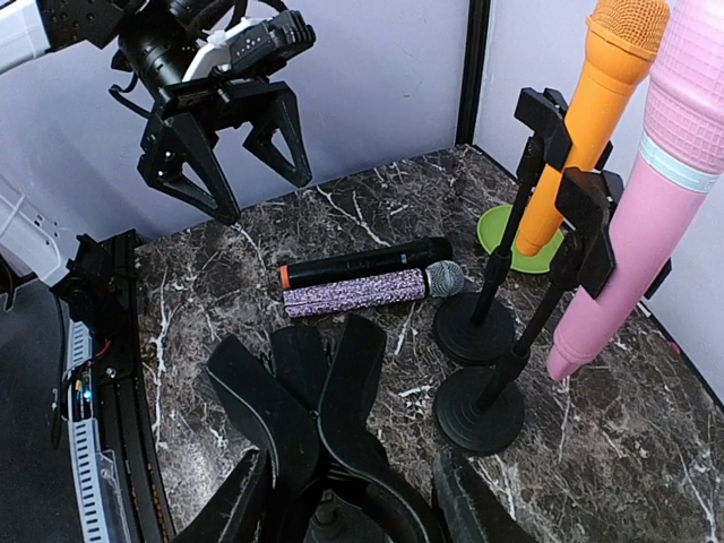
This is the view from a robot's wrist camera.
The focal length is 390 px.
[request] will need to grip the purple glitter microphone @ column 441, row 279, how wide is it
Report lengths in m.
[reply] Approx. 0.038 metres
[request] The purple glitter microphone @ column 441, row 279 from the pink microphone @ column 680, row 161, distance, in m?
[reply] Approx. 0.395 metres
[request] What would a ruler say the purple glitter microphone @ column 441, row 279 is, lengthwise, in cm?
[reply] Approx. 23.5 centimetres
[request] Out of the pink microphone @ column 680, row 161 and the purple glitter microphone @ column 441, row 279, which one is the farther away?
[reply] The purple glitter microphone
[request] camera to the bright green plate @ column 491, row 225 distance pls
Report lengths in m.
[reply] Approx. 0.599 metres
